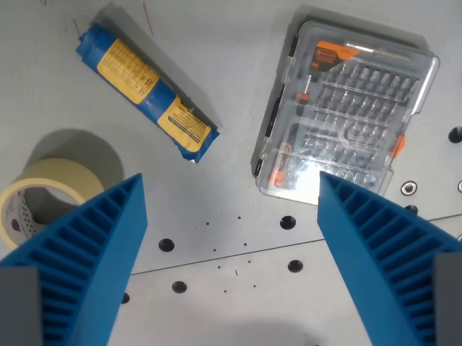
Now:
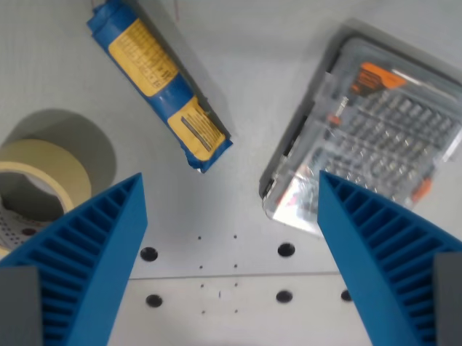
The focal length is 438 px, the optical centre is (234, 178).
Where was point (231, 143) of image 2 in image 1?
[217, 133]
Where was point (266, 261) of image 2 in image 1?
[272, 235]
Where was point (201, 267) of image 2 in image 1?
[214, 250]
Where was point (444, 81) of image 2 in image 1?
[395, 45]
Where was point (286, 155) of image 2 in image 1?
[268, 136]
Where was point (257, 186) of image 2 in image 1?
[250, 168]
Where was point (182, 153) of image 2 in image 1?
[175, 148]
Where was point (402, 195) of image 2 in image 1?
[381, 154]
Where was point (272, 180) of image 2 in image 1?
[260, 160]
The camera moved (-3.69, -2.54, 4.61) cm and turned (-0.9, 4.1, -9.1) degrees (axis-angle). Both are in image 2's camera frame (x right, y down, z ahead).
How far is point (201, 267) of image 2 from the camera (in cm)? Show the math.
In image 1: (214, 250)
Lens distortion: small
With the camera's turn undone = (214, 250) rotated by (0.9, -4.1, 9.1) degrees = (172, 237)
Parallax in y = 237 - 267 = -30 px
Pixels from centre = 237 - 178 = 59 px
Depth = (focal length · move down - pixels from centre · move ahead) / parallax = (438 · (-2.54) - 59 · 4.61) / (-30) = (-1112.52 - 271.99) / (-30) = -1384.51 / (-30) = 46.2 cm
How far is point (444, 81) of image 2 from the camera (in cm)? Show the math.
In image 1: (395, 45)
Lens distortion: small
With the camera's turn undone = (395, 45) rotated by (0.9, -4.1, 9.1) degrees = (380, 65)
Parallax in x = 380 - 444 = -64 px
Pixels from centre = 380 - 234 = 146 px
Depth = (focal length · move right - pixels from centre · move ahead) / parallax = (438 · (-3.69) - 146 · 4.61) / (-64) = (-1616.22 - 673.06) / (-64) = -2289.28 / (-64) = 35.8 cm
